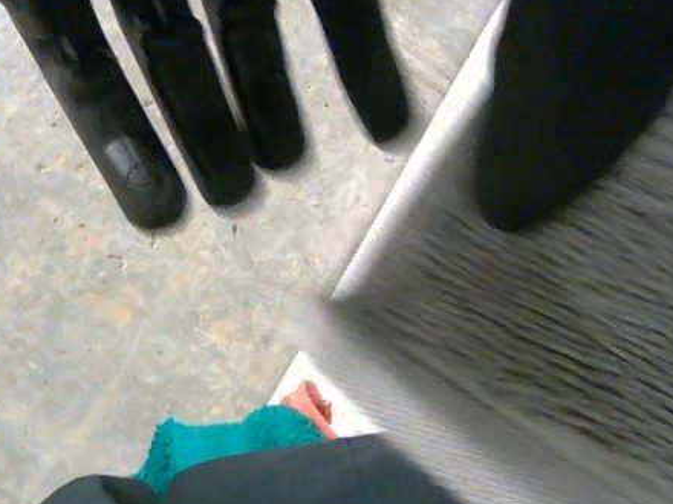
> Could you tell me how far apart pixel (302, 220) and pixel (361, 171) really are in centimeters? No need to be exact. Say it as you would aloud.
seven centimetres
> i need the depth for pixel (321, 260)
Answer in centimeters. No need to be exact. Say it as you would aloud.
fifty-two centimetres
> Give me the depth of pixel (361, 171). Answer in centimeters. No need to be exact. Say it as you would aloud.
fifty-two centimetres
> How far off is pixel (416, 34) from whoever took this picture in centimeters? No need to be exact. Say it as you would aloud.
fifty-three centimetres
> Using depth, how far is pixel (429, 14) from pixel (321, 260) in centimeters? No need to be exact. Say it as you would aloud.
twenty-four centimetres
